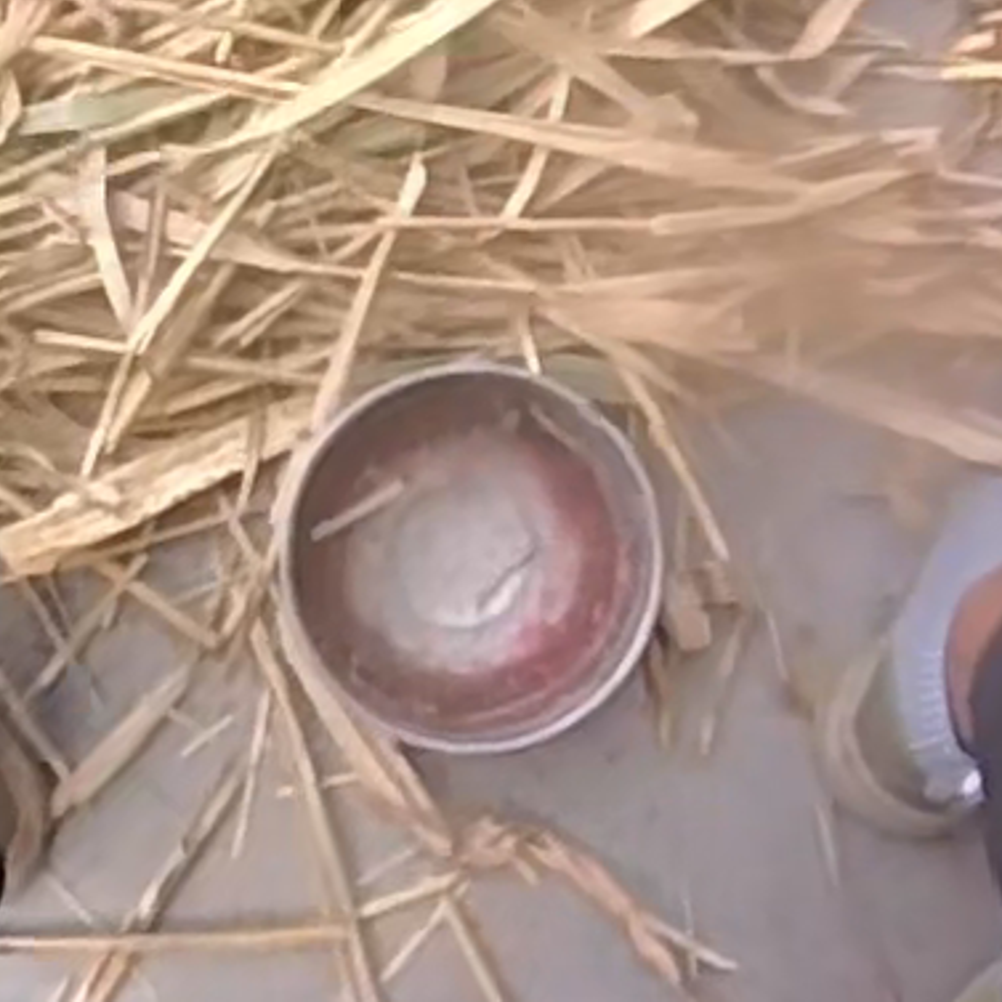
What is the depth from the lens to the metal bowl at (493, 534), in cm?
79.3
